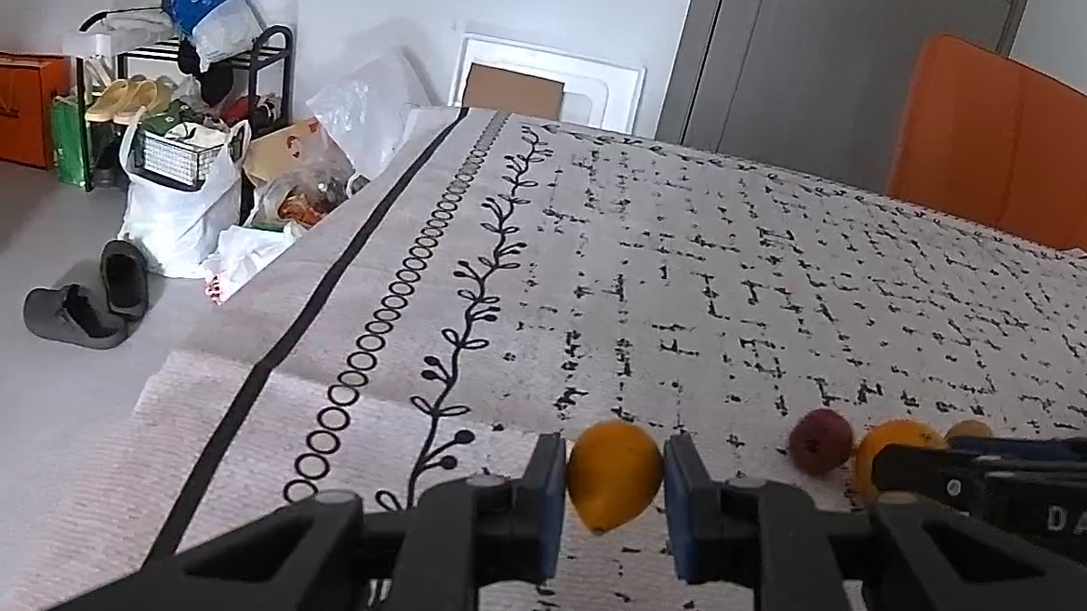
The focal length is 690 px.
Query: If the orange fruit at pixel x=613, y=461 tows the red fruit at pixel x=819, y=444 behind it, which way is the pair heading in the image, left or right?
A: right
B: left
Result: B
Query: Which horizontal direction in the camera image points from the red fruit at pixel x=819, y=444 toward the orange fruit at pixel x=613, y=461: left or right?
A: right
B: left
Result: B
